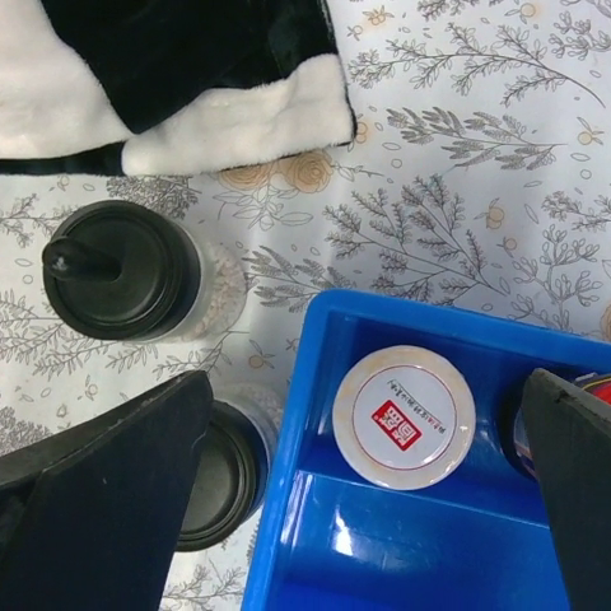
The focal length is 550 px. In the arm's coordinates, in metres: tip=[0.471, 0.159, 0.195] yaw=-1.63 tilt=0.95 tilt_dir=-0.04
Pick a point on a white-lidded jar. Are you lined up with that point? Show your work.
White-lidded jar: pixel (404, 416)
Where the gripper would land if lowered straight down: (372, 369)
Error right in the image ≈ 0.013 m
Error up in the image ≈ -0.020 m
Image right, in the arm's axes = (cos(yaw), sin(yaw)) = (cos(-1.63), sin(-1.63)) = (-0.059, -0.998)
Image up, in the arm's axes = (-sin(yaw), cos(yaw)) = (0.998, -0.059)
Move = error right × image right + error up × image up = 0.013 × (-0.059, -0.998) + (-0.020) × (0.998, -0.059) = (-0.021, -0.012) m
Goal = tip + move = (0.471, 0.159) + (-0.021, -0.012) = (0.450, 0.147) m
Length of the move = √((-0.021)² + (-0.012)²) = 0.024 m
Lined up (within 0.02 m)? 0.024 ≥ 0.02, so no
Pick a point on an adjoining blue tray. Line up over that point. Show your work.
Adjoining blue tray: pixel (442, 546)
Where the gripper would land if lowered straight down: (372, 369)
Error right in the image ≈ 0.038 m
Error up in the image ≈ -0.109 m
Image right, in the arm's axes = (cos(yaw), sin(yaw)) = (cos(-1.63), sin(-1.63)) = (-0.059, -0.998)
Image up, in the arm's axes = (-sin(yaw), cos(yaw)) = (0.998, -0.059)
Move = error right × image right + error up × image up = 0.038 × (-0.059, -0.998) + (-0.109) × (0.998, -0.059) = (-0.111, -0.031) m
Goal = tip + move = (0.471, 0.159) + (-0.111, -0.031) = (0.360, 0.128) m
Length of the move = √((-0.111)² + (-0.031)²) = 0.115 m
Lined up to begin with (within 0.02 m)? 0.115 ≥ 0.02, so no
